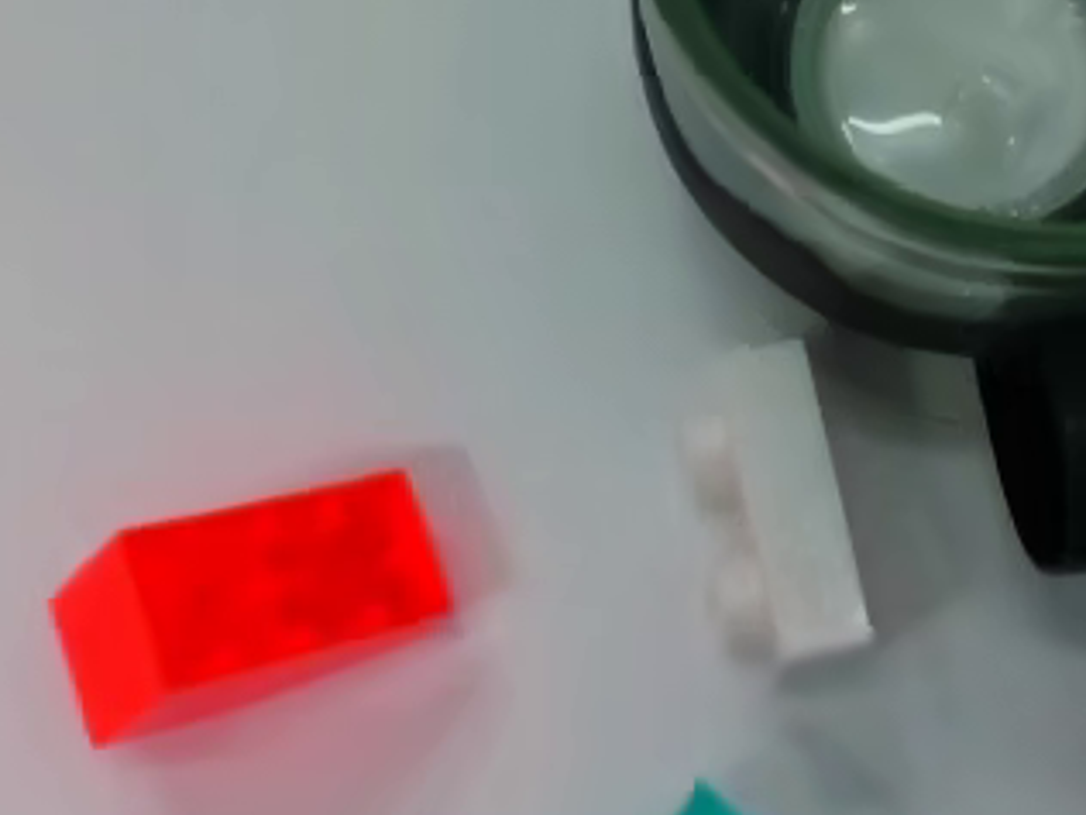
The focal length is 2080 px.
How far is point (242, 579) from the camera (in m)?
0.196
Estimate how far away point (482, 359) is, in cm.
22.0
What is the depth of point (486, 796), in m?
0.205
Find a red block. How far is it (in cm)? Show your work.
Location: (218, 610)
Opposite edges: (67, 651), (432, 542)
Apparent size = √((432 - 67)² + (651 - 542)²) = 381 px
True size ≈ 3.5 cm
Depth = focal length × true size / apparent size = 2080 × 3.5 / 381 = 19.1 cm
